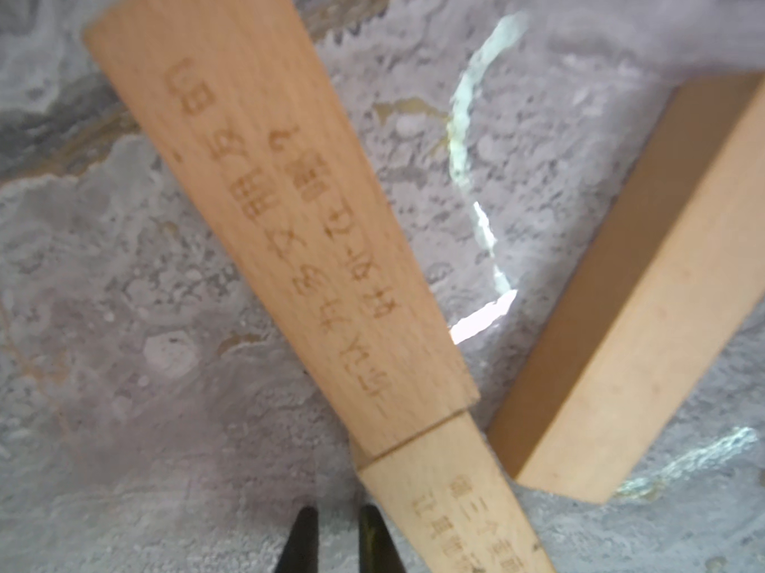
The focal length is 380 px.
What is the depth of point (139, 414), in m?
0.081
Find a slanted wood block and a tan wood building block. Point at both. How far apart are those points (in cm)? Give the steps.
Slanted wood block: at (439, 487), depth ≈ 7.7 cm
Tan wood building block: at (752, 153), depth ≈ 5.8 cm
Difference in the image plane ≈ 7.1 cm
Depth difference = 7.7 − 5.8 = 1.9 cm
Straight-line distance = √(difference in the image plane² + depth difference²) = √(7.1² + 1.9²) = 7.3 cm
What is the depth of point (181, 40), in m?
0.046
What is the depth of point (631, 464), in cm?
8.0
